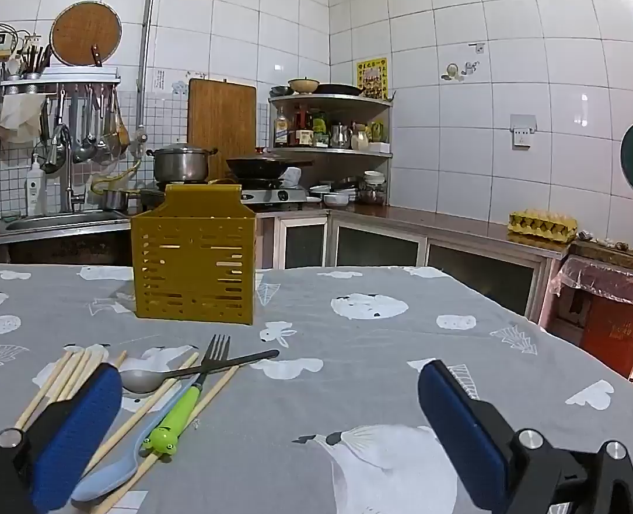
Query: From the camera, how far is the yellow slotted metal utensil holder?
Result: Approximately 0.41 metres.
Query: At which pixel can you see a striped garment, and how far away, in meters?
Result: I can't spot any striped garment.
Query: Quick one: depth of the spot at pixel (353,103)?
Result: The depth is 2.03 metres.
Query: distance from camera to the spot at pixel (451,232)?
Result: I'd estimate 1.32 metres.
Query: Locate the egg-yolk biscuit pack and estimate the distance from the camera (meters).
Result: I don't see any egg-yolk biscuit pack in this image.
